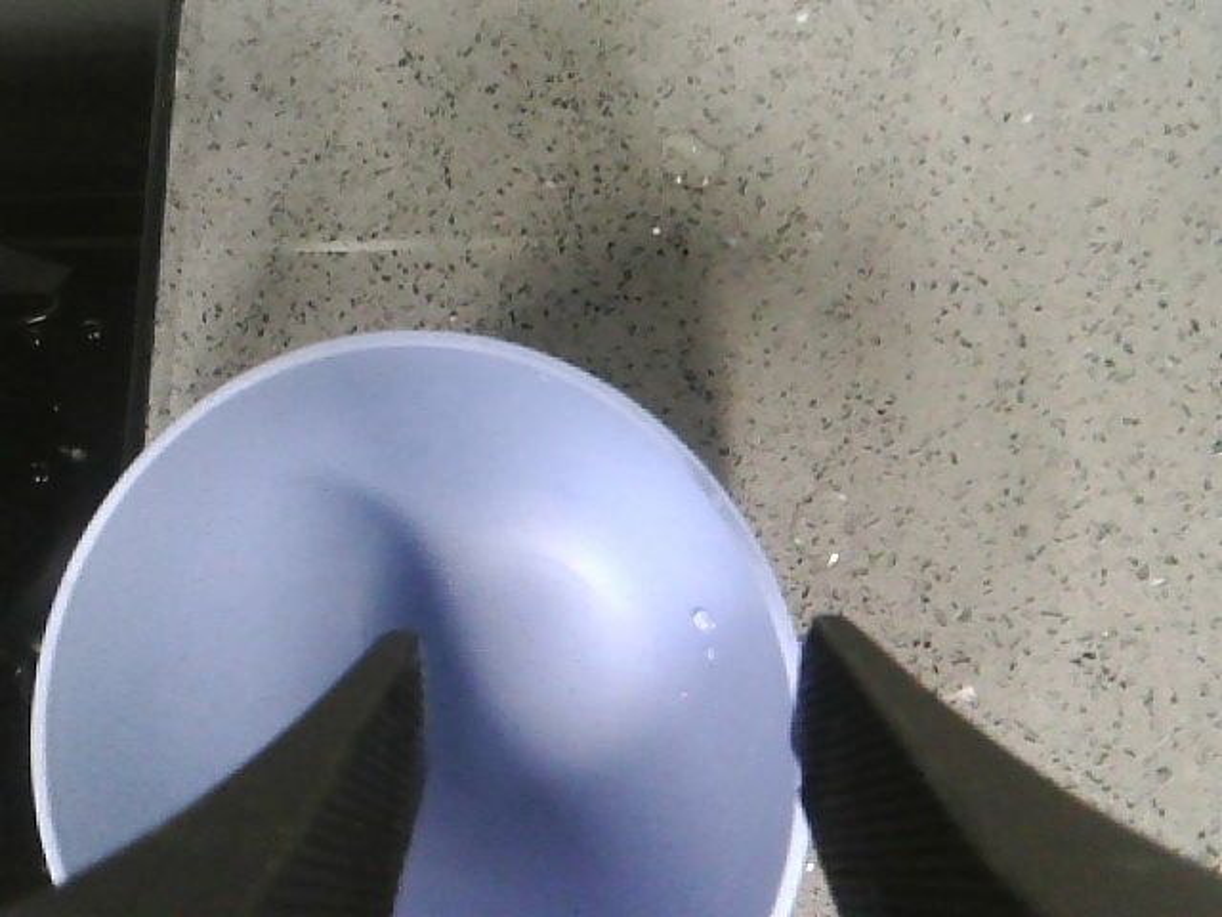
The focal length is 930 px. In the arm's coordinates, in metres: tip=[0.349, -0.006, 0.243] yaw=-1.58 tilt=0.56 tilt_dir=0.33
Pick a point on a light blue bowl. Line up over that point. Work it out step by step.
Light blue bowl: pixel (455, 488)
Spot straight below the gripper: (708, 646)
Gap right in the picture ≈ -0.057 m
Gap up in the picture ≈ 0.038 m
Picture right, in the arm's axes = (cos(yaw), sin(yaw)) = (cos(-1.58), sin(-1.58)) = (-0.009, -1.000)
Picture up, in the arm's axes = (-sin(yaw), cos(yaw)) = (1.000, -0.009)
Move = gap right × picture right + gap up × picture up = -0.057 × (-0.009, -1.000) + 0.038 × (1.000, -0.009) = (0.039, 0.057) m
Goal = tip + move = (0.349, -0.006) + (0.039, 0.057) = (0.388, 0.051) m
Length of the move = √(0.039² + 0.057²) = 0.069 m
Lined up before moving (within 0.02 m)? 0.069 ≥ 0.02, so no
